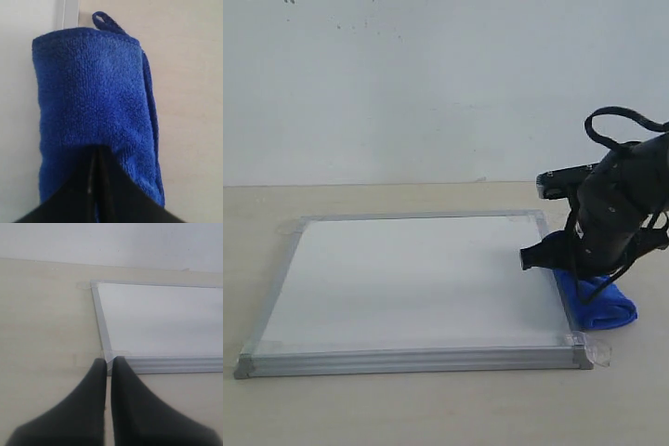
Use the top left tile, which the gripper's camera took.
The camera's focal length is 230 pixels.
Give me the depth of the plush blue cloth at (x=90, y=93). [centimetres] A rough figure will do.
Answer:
11 centimetres.
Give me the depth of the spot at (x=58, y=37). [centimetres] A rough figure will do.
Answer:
11 centimetres.
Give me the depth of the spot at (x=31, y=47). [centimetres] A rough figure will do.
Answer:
15 centimetres.
